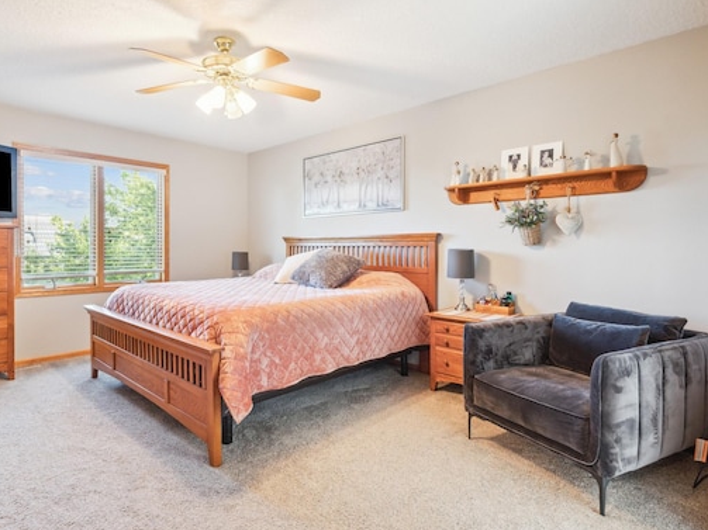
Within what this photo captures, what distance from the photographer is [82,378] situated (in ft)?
11.8

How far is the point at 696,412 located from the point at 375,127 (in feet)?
11.3

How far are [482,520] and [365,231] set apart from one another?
3.07 meters

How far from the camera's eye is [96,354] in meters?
3.53

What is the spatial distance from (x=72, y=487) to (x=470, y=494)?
1.94 m

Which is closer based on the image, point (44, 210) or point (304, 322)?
point (304, 322)

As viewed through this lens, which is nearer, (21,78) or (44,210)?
(21,78)

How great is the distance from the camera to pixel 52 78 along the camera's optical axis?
10.3 feet

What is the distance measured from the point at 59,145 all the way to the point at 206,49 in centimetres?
246

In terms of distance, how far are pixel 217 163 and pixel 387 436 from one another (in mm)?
4286

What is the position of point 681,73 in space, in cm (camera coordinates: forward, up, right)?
(269, 119, 203)

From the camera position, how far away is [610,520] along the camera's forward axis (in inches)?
75.5

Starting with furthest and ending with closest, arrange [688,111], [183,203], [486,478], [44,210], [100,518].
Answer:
[183,203] → [44,210] → [688,111] → [486,478] → [100,518]

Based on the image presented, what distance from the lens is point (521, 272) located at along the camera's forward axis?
3.44 meters

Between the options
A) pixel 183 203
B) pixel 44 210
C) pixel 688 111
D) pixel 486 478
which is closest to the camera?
pixel 486 478

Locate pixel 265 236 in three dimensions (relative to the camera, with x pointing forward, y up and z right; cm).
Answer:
(568, 39, -123)

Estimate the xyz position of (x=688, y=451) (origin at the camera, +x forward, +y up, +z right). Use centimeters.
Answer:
(250, -105, 188)

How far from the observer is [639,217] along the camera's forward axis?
2.88 metres

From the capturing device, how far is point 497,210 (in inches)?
140

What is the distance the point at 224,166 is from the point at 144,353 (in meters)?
3.38

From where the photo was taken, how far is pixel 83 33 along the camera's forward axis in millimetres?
2472

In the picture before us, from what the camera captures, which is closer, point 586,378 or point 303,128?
point 586,378

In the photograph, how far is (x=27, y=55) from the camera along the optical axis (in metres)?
2.75
